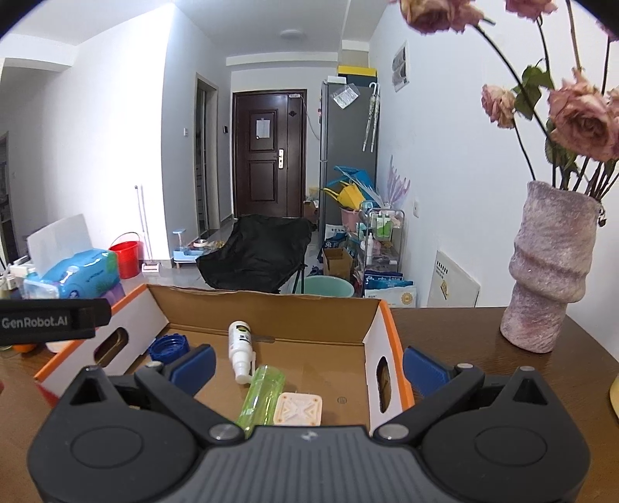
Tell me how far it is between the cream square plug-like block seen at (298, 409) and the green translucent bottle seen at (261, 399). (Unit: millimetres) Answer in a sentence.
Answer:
The cream square plug-like block and the green translucent bottle seen at (261, 399) sit about 37 mm from each other.
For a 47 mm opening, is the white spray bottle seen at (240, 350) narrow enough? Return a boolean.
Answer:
true
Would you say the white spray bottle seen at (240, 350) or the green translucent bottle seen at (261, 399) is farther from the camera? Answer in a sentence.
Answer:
Out of the white spray bottle seen at (240, 350) and the green translucent bottle seen at (261, 399), the one further from the camera is the white spray bottle.
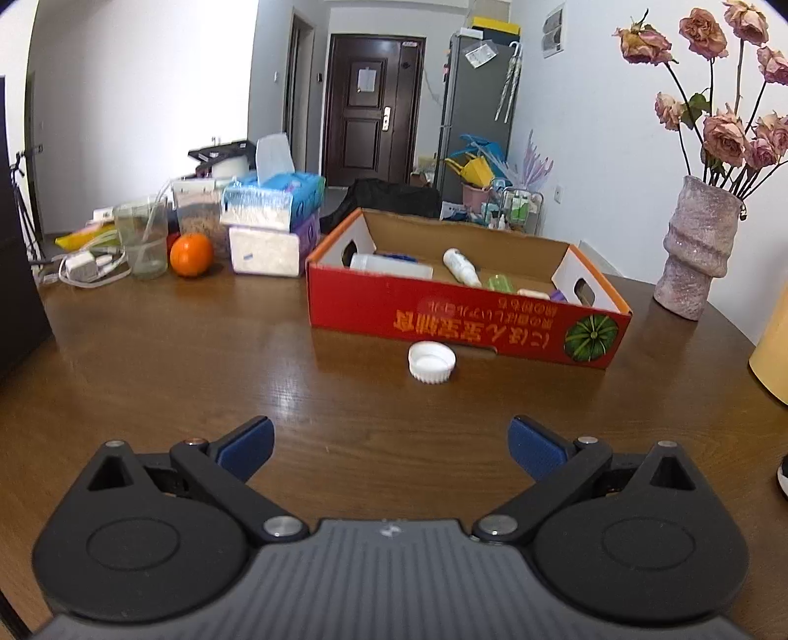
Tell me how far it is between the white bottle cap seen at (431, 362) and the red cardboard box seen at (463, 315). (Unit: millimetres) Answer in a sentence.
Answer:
The white bottle cap and the red cardboard box sit about 57 mm from each other.
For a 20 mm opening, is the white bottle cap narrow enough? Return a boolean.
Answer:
false
